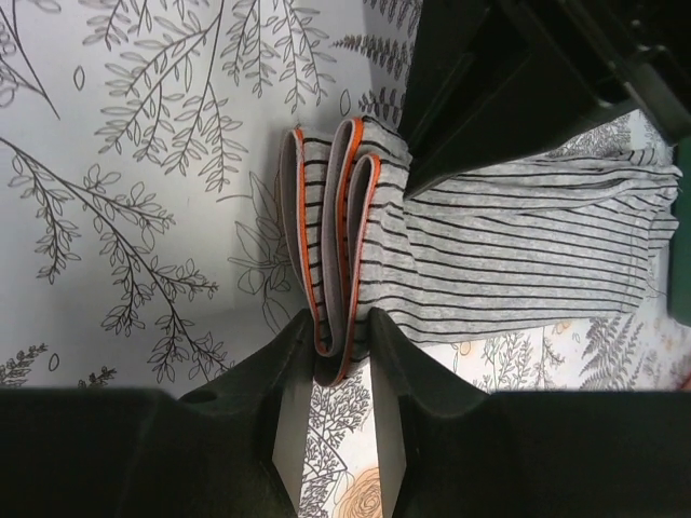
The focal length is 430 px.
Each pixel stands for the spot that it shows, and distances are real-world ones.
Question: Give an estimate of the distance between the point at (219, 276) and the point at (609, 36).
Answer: 4.9 inches

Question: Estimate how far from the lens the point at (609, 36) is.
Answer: 3.4 inches

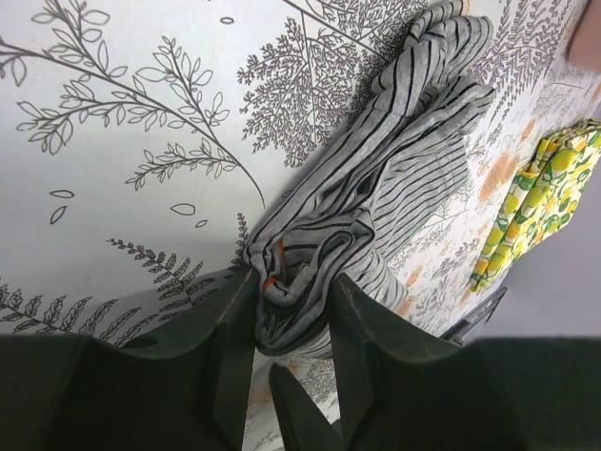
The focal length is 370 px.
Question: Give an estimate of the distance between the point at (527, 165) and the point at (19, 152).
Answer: 17.0 inches

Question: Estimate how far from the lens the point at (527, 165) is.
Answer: 15.3 inches

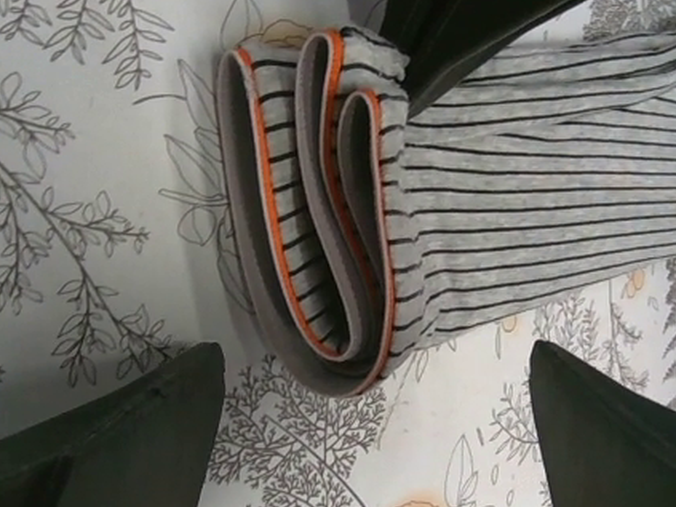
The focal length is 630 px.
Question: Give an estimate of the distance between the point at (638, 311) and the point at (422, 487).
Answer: 5.7 inches

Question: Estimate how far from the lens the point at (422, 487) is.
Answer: 8.0 inches

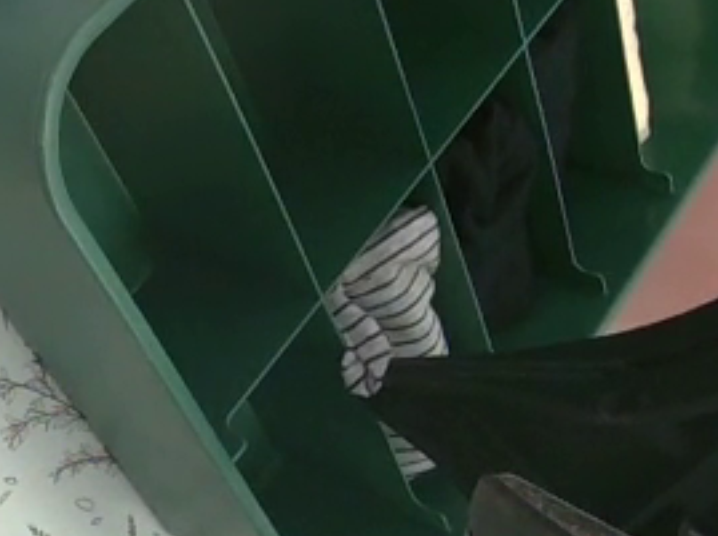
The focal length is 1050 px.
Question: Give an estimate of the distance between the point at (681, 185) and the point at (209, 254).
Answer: 9.0 inches

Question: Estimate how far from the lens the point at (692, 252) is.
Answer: 21.8 inches

